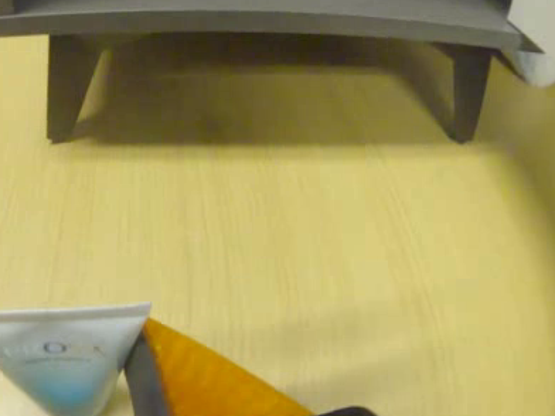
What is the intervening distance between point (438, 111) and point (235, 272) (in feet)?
0.902

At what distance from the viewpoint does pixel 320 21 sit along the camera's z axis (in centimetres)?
24.4

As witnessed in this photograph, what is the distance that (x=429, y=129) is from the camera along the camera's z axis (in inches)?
15.79

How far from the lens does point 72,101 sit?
30.8 centimetres

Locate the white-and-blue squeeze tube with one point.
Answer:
(55, 353)

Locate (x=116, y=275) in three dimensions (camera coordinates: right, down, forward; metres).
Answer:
(-0.090, 0.046, 0.254)

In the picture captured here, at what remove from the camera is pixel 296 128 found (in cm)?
37.0

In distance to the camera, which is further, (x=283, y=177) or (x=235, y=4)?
(x=283, y=177)

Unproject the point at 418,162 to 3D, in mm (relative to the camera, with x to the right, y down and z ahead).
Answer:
(119, -37, 371)

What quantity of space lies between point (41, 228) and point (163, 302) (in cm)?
9.6

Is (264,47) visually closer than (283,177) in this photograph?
No

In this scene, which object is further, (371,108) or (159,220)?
(371,108)

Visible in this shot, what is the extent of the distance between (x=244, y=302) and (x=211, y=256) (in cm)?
3.9

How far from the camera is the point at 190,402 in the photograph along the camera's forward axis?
0.100 meters

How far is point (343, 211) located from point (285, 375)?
0.434 ft

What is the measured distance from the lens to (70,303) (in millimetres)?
236

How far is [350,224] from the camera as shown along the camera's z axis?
0.315 meters

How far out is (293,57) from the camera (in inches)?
17.38
